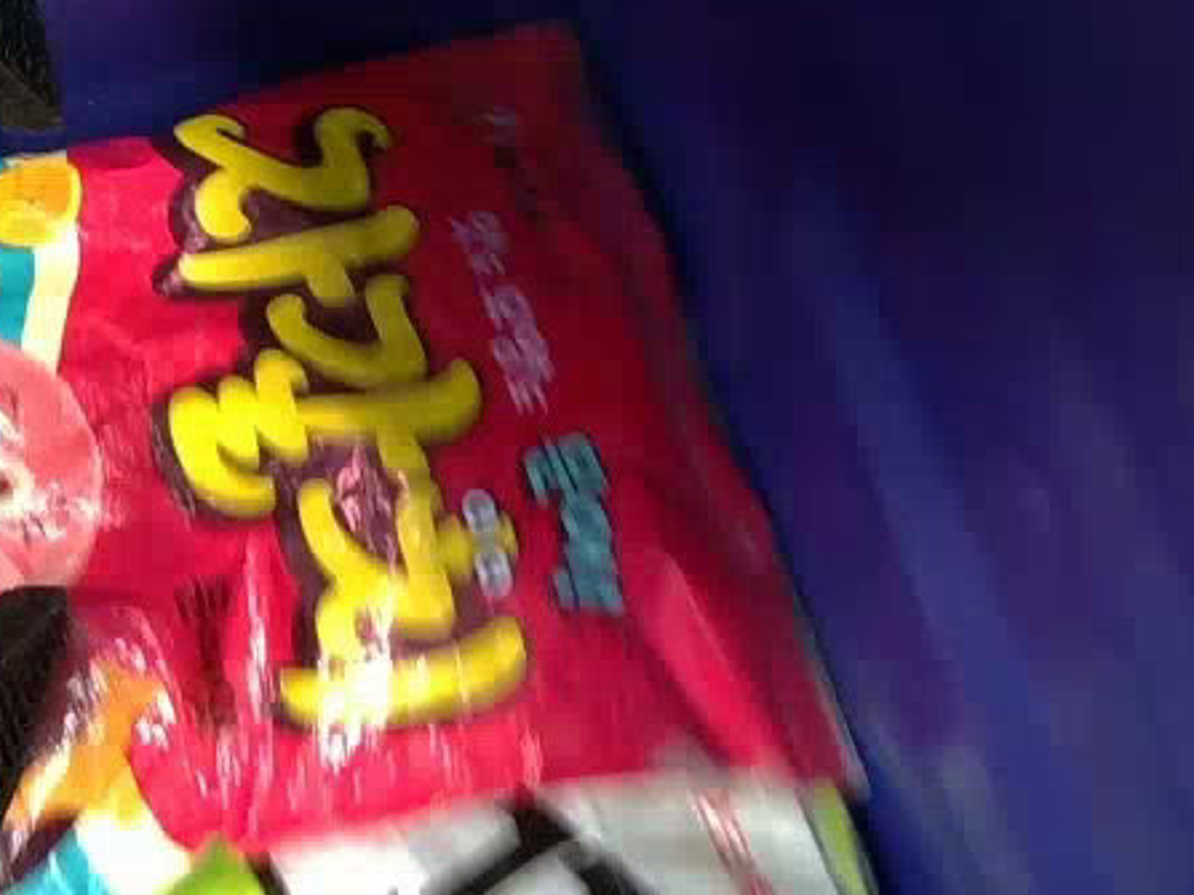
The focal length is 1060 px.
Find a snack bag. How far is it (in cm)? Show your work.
Position in the image: (311, 375)
Edge pixels: (91, 145), (249, 844)
Apparent size = √((249 − 91)² + (844 − 145)²) = 717 px
Physical size ≈ 13.1 cm
Depth = focal length × physical size / apparent size = 1060 × 13.1 / 717 = 19.4 cm
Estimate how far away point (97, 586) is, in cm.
17.6
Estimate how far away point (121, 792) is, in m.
0.177
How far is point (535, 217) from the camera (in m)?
0.209
